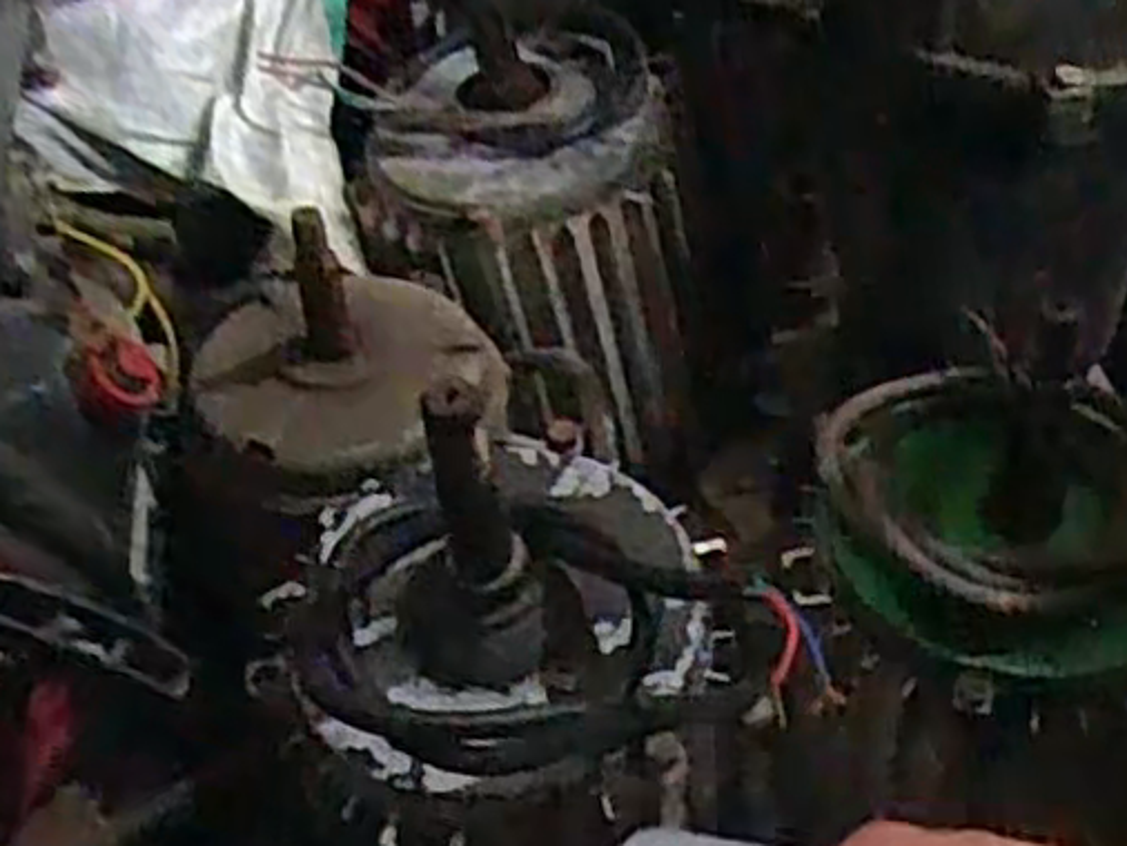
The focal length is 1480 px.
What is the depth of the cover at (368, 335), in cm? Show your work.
Opposite edges: (249, 302), (486, 459)
Physical size ~ 10.8 cm
Size in the image = sqrt((486 - 249)**2 + (459 - 302)**2) = 284 px
Depth = focal length * physical size / size in the image = 1480 * 10.8 / 284 = 56.3 cm
